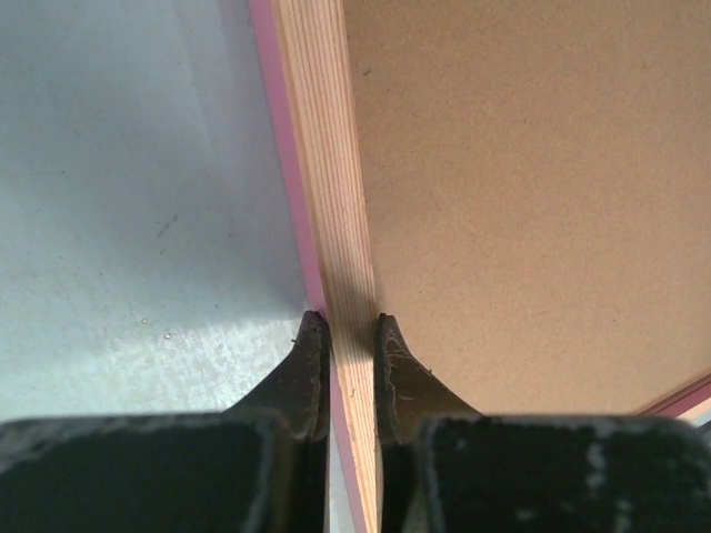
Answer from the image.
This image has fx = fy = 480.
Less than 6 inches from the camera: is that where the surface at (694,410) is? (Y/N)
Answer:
N.
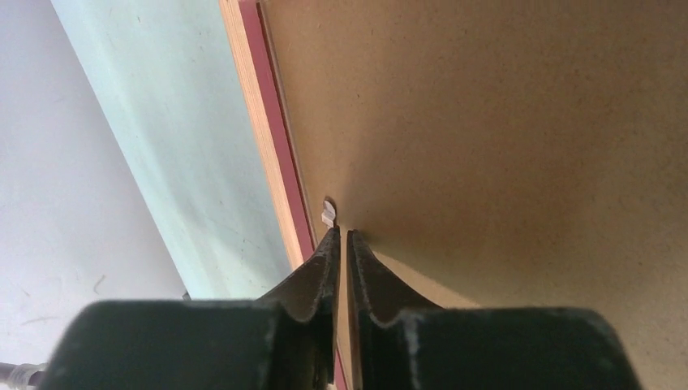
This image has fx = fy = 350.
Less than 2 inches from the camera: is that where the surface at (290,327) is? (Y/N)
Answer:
Y.
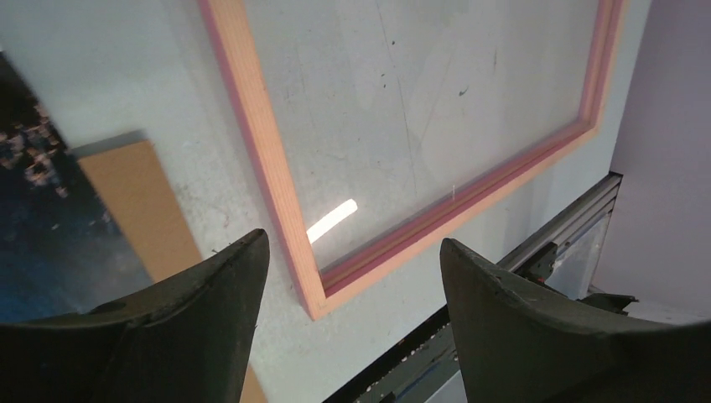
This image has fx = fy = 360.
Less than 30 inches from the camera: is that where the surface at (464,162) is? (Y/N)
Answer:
Y.
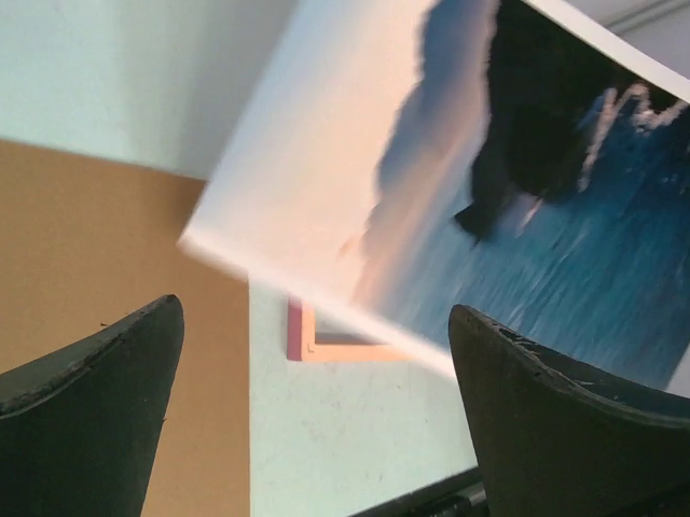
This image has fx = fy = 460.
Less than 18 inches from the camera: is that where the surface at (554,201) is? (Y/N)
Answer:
Y.
